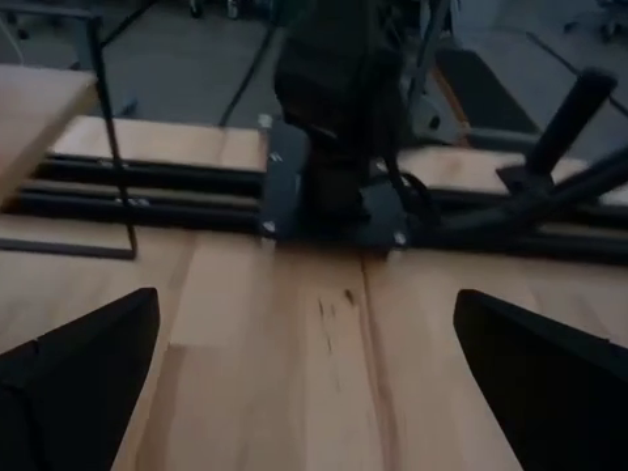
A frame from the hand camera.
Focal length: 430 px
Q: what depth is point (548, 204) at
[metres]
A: Approximately 0.347 metres.
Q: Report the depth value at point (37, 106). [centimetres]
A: About 19.8 centimetres from the camera.
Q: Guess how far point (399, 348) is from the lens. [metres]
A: About 0.300 metres.
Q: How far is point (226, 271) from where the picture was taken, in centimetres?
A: About 33.3 centimetres.
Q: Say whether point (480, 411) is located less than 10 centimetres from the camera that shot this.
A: no
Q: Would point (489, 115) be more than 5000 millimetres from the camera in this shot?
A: no
